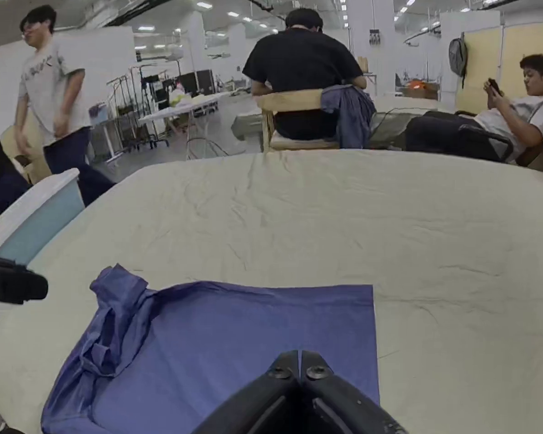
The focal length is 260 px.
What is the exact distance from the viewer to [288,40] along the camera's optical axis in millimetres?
1073

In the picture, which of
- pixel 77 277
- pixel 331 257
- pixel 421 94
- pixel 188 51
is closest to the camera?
pixel 331 257

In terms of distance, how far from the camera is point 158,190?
901mm

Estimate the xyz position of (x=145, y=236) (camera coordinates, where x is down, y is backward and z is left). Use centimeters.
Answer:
(4.6, -63.6, 33.5)

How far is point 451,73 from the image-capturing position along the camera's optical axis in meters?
2.37

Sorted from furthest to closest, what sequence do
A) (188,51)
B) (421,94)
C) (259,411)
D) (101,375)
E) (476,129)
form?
(188,51)
(421,94)
(476,129)
(101,375)
(259,411)

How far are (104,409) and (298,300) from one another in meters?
0.36

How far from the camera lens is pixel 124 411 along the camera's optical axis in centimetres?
25.7

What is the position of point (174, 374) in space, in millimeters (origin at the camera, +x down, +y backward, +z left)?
(216, -304, 144)

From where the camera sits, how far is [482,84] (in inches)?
67.00

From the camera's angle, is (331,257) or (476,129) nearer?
(331,257)

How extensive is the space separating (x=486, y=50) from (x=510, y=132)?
1.52m

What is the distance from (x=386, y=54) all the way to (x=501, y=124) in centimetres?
535.2

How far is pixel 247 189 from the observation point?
2.515ft

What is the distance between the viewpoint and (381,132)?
1.76m

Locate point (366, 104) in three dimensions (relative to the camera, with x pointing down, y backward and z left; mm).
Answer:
(-581, -1169, -462)

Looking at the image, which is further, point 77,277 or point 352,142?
point 352,142

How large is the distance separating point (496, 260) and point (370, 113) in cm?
106.7

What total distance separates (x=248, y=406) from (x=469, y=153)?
4.947ft

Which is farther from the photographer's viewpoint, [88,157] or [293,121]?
[88,157]

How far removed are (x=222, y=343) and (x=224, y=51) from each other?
7.76 m

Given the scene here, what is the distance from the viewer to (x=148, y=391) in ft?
0.93

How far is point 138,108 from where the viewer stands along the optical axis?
4852 mm
